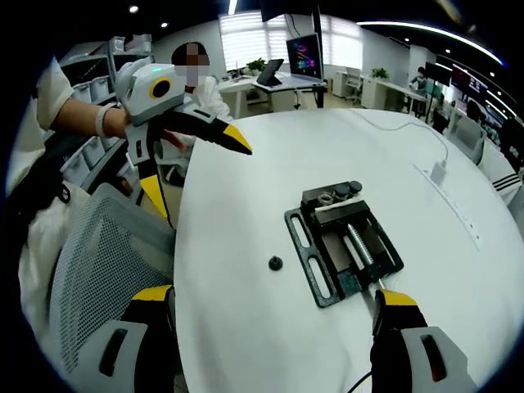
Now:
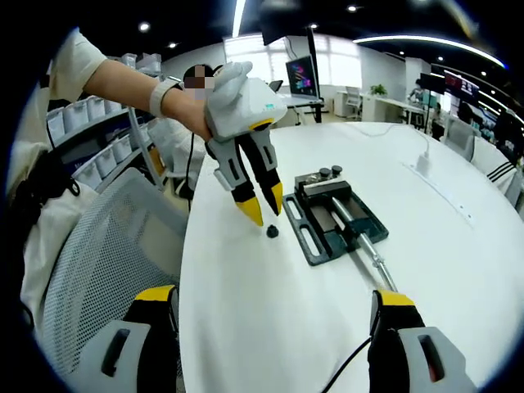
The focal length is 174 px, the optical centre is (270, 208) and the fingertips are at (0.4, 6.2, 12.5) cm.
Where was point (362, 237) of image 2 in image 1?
[378, 280]
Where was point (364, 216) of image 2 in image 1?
[381, 248]
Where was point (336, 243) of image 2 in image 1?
[350, 287]
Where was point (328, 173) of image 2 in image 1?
[345, 194]
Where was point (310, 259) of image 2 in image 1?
[319, 302]
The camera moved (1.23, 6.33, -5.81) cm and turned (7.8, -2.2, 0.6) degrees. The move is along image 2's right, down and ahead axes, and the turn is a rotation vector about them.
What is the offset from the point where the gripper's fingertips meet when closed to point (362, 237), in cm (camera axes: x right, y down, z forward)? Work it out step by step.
In image 1: (378, 280)
Lens distortion: too large to triangulate
Estimated depth: about 18.7 cm
Right of the camera: about 11.1 cm
Down from the camera: about 3.6 cm
From the fingertips = (right, down, depth) - fingertips = (11.1, 3.6, 18.7) - (0.4, 6.2, 12.5) = (10.7, -2.6, 6.2) cm
Between the fingers? no
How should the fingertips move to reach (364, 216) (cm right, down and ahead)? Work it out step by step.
In image 1: (381, 248)
Lens distortion: too large to triangulate
Estimated depth: about 23.1 cm
Right of the camera: about 14.0 cm
Down from the camera: about 1.2 cm
From the fingertips = (right, down, depth) - fingertips = (14.0, 1.2, 23.1) - (0.4, 6.2, 12.5) = (13.6, -5.0, 10.6) cm
Between the fingers? no
